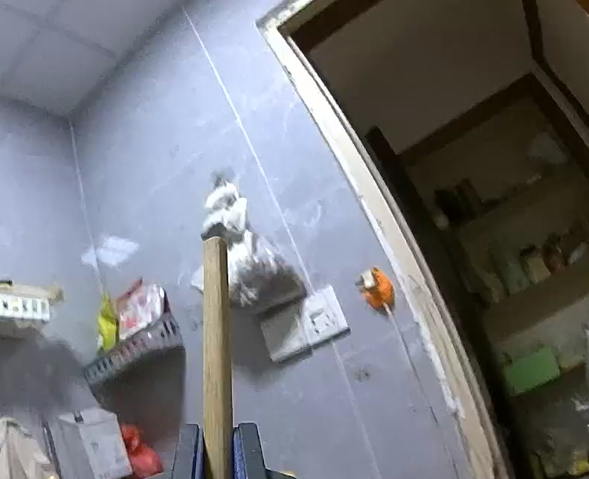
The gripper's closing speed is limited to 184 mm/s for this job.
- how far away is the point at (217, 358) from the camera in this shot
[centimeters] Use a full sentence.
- From the viewpoint of this photo, the point at (217, 358) is 12.6 centimeters away.
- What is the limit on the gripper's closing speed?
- 184 mm/s.
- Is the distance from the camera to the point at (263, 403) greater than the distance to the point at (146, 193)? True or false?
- false
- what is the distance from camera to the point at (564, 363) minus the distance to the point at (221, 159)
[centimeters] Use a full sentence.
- Along the optical axis, the point at (564, 363) is offset behind the point at (221, 159) by 58.9 centimeters.
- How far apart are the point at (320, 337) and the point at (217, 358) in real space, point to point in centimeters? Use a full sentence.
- The real-world distance between the point at (320, 337) and the point at (217, 358) is approximately 73.7 centimeters.
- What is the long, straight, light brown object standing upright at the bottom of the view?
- It is a wooden stick.
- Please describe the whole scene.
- The camera looks up at a tilted angle towards grey tiled walls and a pale ceiling. Small storage baskets and a white plastic bag are mounted or hung on the walls, near a white electrical fitting. On the right, a pale-edged doorway opens onto a dimmer area with stocked shelves.
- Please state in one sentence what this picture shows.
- The picture shows a tilted view of a tiled room with wall-mounted baskets, a hanging plastic bag and a doorway, with an upright wooden stick in the foreground.
